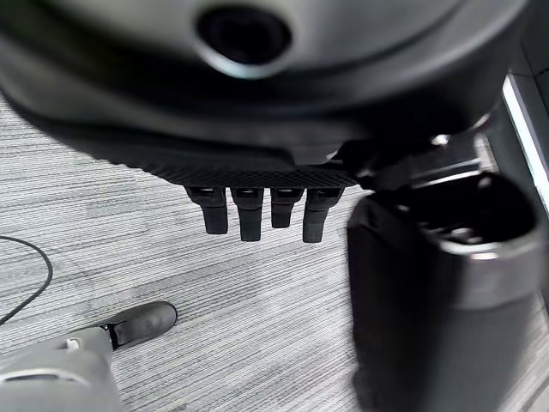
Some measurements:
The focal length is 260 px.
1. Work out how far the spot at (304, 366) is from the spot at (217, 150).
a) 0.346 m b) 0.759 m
b
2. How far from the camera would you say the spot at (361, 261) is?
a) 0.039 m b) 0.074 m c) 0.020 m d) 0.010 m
b
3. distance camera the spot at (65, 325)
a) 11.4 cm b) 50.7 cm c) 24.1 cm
b
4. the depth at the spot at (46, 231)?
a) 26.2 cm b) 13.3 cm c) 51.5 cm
c
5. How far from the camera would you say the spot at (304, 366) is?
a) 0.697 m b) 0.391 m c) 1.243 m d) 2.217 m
a
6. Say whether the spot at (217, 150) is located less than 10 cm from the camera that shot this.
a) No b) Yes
b
